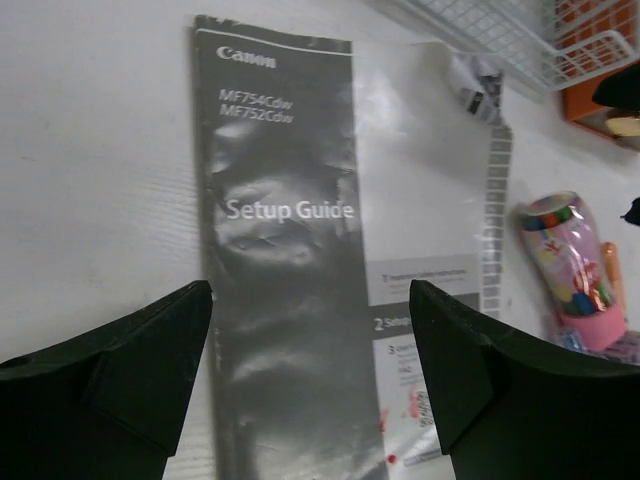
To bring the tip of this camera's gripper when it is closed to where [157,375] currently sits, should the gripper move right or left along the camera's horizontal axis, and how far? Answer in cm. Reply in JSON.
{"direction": "left", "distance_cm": 3.8}

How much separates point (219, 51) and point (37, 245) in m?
0.126

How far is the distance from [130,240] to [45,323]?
4.6cm

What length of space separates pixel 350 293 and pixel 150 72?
151 millimetres

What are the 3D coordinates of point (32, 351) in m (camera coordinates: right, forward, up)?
(-0.114, 0.152, -0.041)

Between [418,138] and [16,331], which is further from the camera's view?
[418,138]

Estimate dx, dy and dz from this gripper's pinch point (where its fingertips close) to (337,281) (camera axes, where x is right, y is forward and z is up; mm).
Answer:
(14, 70, -4)

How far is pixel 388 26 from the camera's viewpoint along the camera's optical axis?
267 millimetres

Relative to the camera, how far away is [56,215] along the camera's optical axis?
16.0 cm

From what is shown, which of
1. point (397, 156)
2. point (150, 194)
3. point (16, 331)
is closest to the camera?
point (16, 331)

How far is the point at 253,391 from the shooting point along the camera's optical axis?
188 millimetres

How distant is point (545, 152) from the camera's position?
0.348 meters

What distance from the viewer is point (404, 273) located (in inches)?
9.22

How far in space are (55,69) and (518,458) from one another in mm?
211

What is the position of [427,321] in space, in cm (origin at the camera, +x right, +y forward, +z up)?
(3.3, 12.2, -2.4)

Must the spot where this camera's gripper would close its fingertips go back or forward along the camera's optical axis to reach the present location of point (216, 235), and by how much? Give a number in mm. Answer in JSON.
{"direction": "forward", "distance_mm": 42}

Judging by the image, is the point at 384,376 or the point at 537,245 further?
the point at 537,245

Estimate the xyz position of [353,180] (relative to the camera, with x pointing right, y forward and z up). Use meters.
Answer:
(0.018, 0.233, 0.039)

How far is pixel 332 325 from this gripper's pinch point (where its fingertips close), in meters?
0.069

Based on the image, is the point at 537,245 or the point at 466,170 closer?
the point at 466,170

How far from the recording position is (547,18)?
1.221 ft

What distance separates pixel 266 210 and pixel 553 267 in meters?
0.228

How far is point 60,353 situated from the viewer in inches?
3.14

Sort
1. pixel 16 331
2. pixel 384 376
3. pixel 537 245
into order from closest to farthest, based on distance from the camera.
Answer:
pixel 16 331 < pixel 384 376 < pixel 537 245

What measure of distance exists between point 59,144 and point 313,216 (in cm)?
12.3

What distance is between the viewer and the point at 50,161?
6.34 inches

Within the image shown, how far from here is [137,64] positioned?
18.3 centimetres
